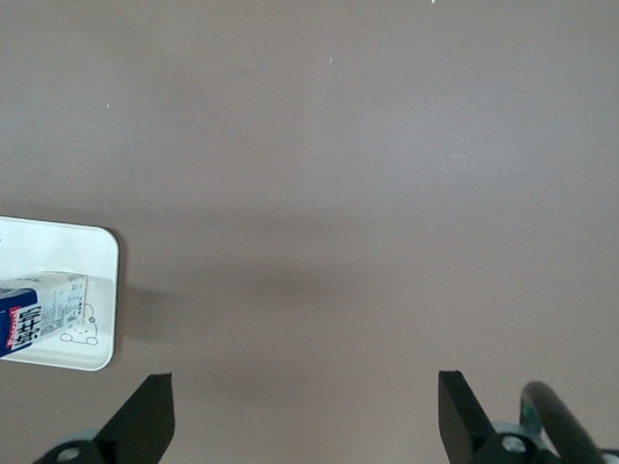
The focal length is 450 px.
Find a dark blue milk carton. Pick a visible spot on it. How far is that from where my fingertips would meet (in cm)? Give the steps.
Where the fingertips would meet: at (305, 379), depth ≈ 16.4 cm
Dark blue milk carton: at (5, 315), depth ≈ 51.0 cm
Forward = object depth − fingertip depth = 51.0 − 16.4 = 34.6 cm
Right of the fingertips ≈ -36.7 cm
Down from the fingertips ≈ 5.5 cm
Distance = √(forward² + right² + down²) = √(34.6² + (-36.7)² + 5.5²) = 50.7 cm
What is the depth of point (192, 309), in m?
0.667
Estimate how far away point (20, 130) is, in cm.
66.0
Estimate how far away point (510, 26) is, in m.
0.597
